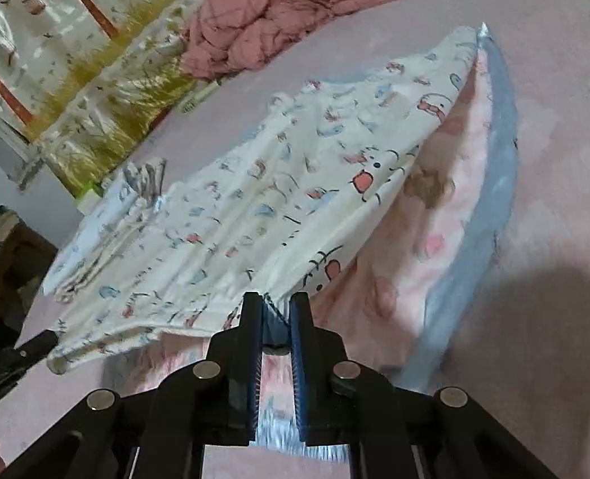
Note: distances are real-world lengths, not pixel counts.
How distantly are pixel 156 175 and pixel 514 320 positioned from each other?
726 millimetres

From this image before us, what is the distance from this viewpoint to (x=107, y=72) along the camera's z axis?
3.486 feet

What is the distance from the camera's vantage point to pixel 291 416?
0.181 m

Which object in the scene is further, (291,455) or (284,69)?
(284,69)

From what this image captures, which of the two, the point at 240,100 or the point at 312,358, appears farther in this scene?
the point at 240,100

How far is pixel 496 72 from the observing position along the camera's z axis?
244 mm

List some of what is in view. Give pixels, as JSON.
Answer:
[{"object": "pants", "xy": [245, 215]}]

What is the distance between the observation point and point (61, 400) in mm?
391

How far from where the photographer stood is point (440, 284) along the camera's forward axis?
0.568 feet

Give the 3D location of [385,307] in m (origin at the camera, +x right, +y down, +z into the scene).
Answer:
(0.050, 0.038, 0.183)

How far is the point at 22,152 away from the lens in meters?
1.331

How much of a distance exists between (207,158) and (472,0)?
0.525 metres

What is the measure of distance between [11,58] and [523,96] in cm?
149.4

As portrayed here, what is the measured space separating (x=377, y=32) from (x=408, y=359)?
1.759ft

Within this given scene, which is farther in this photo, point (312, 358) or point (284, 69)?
point (284, 69)

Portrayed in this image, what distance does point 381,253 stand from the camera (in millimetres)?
209

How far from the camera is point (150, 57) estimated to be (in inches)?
41.60

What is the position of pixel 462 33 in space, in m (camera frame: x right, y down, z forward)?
(0.183, -0.212, 0.288)
